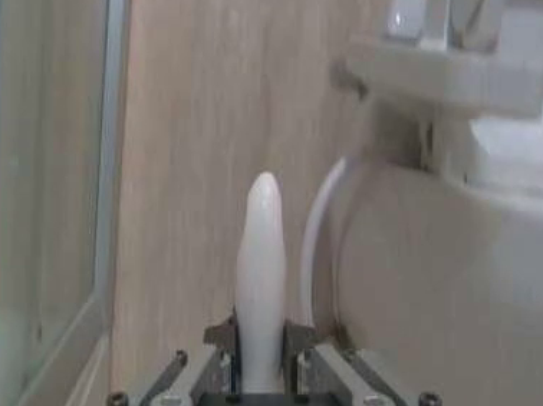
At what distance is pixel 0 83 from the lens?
0.423 metres

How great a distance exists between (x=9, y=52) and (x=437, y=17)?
44.6 centimetres

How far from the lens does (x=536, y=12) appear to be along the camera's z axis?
0.468 meters

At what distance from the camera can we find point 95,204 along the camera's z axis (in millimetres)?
754

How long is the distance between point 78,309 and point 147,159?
215mm

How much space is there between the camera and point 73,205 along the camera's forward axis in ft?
2.376

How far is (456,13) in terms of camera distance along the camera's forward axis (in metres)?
0.497

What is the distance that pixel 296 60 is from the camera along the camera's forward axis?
30.58 inches

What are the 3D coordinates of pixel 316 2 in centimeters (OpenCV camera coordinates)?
(7.2, -24.9, 77.5)

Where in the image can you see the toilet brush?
(260, 274)

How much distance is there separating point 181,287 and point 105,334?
0.458 feet

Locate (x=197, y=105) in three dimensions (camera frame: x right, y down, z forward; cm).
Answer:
(-12.4, -12.1, 76.3)

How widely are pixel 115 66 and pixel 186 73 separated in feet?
0.378

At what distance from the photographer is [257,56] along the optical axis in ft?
2.523

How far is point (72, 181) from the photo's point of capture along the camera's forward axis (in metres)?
0.715
